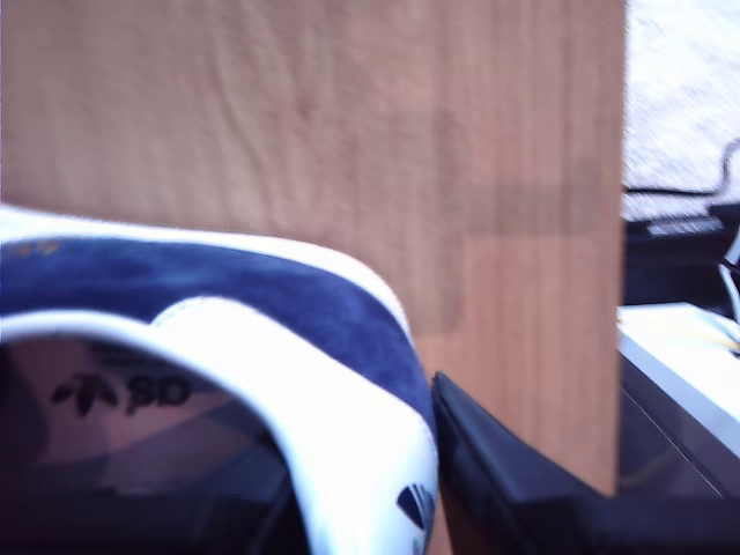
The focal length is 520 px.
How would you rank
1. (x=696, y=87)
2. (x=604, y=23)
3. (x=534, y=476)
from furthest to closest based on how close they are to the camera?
(x=696, y=87) → (x=604, y=23) → (x=534, y=476)

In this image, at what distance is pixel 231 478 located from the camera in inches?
3.26

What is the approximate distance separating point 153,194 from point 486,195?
103mm

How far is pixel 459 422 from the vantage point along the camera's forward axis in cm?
10.3

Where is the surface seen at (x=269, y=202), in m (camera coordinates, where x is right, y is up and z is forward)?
(-0.033, 0.023, 0.164)

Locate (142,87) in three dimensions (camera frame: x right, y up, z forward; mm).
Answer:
(-70, 57, 157)

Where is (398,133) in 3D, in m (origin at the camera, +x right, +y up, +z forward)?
(0.006, 0.043, 0.158)

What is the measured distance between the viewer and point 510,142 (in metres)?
0.158

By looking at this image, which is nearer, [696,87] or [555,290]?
[555,290]

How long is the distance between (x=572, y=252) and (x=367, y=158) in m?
0.070

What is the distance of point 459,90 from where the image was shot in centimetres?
15.5

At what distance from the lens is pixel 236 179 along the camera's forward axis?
16.2cm

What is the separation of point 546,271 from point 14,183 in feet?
0.554

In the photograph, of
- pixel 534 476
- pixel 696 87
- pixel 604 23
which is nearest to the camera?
pixel 534 476

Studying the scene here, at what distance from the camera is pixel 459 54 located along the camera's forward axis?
152mm

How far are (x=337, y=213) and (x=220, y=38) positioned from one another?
0.060 metres

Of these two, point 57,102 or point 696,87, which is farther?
point 696,87

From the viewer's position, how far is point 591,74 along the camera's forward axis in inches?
5.99

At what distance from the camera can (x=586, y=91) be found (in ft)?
0.503

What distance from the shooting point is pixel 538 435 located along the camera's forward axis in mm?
181

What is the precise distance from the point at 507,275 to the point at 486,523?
94mm

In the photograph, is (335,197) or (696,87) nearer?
(335,197)
